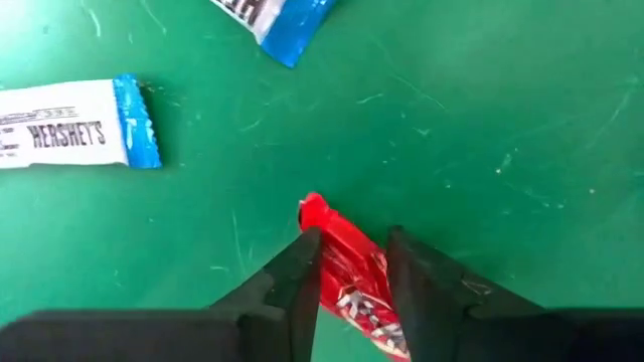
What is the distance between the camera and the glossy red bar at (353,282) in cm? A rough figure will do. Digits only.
11

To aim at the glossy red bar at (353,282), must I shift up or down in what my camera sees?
down

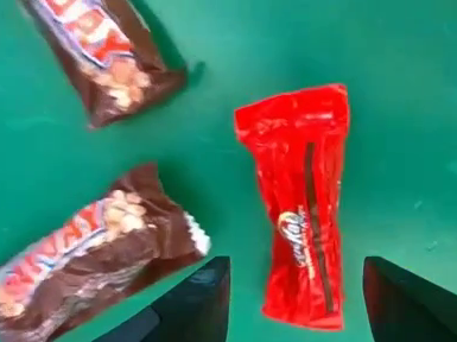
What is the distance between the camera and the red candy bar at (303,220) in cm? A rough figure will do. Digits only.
12

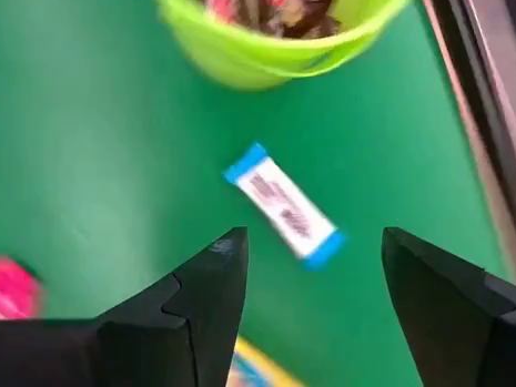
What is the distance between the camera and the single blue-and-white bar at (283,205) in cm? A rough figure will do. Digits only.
25

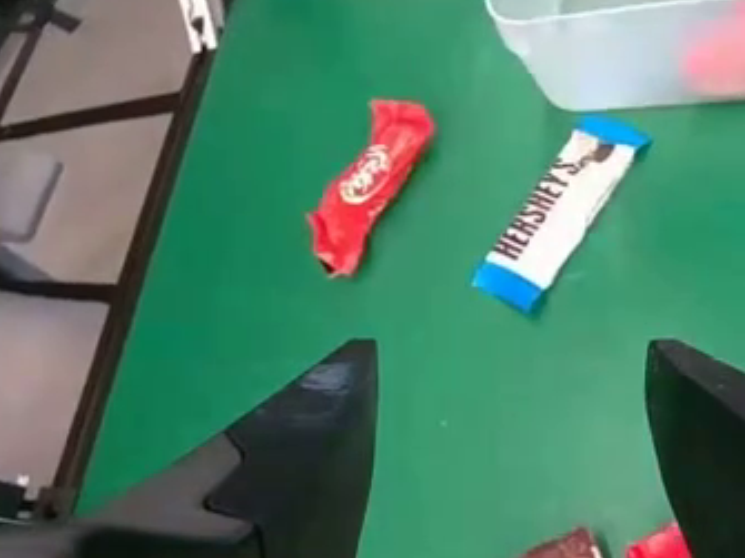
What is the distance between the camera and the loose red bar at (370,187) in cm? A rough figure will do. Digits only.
33

